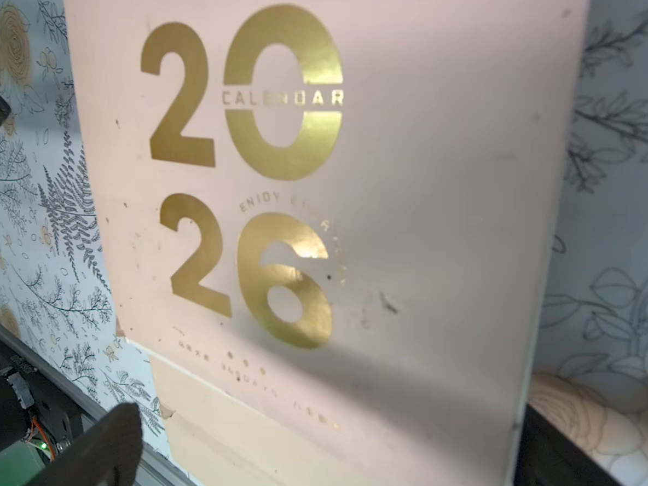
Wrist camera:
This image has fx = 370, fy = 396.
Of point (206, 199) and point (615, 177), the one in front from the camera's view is point (615, 177).
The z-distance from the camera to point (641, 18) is 0.079 meters.
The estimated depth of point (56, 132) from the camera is 0.224 meters.
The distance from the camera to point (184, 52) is 0.097 meters.
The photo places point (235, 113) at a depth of 0.096 meters.
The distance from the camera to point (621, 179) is 0.089 meters.
